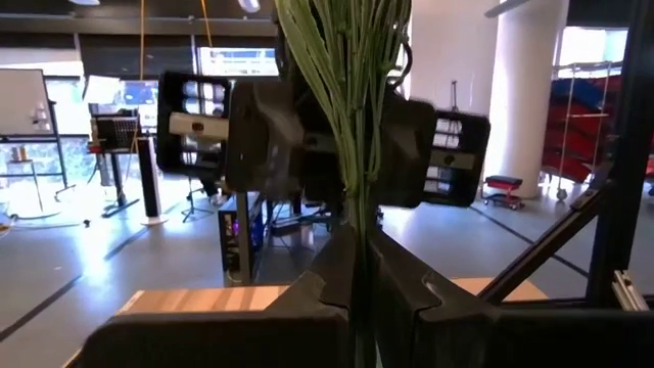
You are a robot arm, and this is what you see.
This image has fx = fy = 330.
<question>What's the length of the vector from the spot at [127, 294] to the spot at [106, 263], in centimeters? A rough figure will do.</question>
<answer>About 62 centimeters.</answer>
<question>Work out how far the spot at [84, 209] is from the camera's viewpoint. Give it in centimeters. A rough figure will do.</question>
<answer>Approximately 372 centimeters.</answer>
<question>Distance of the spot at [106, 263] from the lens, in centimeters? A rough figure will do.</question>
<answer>Close to 257 centimeters.</answer>
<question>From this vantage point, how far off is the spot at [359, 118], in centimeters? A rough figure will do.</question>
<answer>Roughly 10 centimeters.</answer>
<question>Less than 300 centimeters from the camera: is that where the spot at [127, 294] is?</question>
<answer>yes</answer>
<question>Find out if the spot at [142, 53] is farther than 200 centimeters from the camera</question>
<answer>yes</answer>
